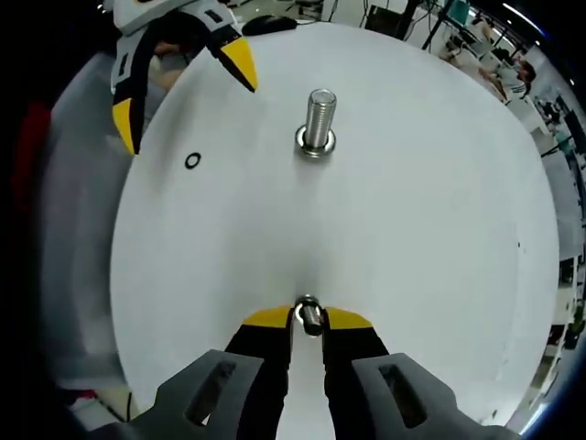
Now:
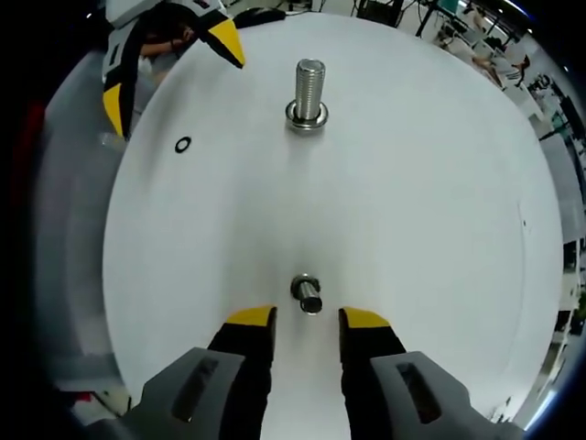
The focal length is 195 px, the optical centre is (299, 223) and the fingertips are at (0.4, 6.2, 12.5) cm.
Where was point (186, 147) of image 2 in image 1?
[196, 164]
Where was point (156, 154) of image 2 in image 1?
[165, 168]
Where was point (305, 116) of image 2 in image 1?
[314, 144]
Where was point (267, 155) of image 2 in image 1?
[277, 178]
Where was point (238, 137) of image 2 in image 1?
[249, 158]
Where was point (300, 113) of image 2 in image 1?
[310, 140]
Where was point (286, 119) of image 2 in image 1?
[295, 143]
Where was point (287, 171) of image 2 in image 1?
[295, 194]
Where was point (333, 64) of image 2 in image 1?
[340, 82]
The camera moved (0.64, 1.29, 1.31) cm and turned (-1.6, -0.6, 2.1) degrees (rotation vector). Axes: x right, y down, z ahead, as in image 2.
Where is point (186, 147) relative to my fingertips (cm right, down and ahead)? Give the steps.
Match in image 1: (196, 164)
Lens distortion: too large to triangulate
Depth: about 15.3 cm
Right of the camera: about -10.8 cm
Down from the camera: about -7.3 cm
From the fingertips = (right, down, depth) - fingertips = (-10.8, -7.3, 15.3) - (0.4, 6.2, 12.5) = (-11.2, -13.5, 2.8) cm
Between the fingers? no
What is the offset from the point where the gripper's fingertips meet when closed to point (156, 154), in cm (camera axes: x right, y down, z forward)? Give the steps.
Match in image 1: (165, 168)
Lens distortion: too large to triangulate
Depth: about 15.2 cm
Right of the camera: about -14.9 cm
Down from the camera: about -7.2 cm
From the fingertips = (right, down, depth) - fingertips = (-14.9, -7.2, 15.2) - (0.4, 6.2, 12.5) = (-15.3, -13.4, 2.7) cm
Between the fingers? no
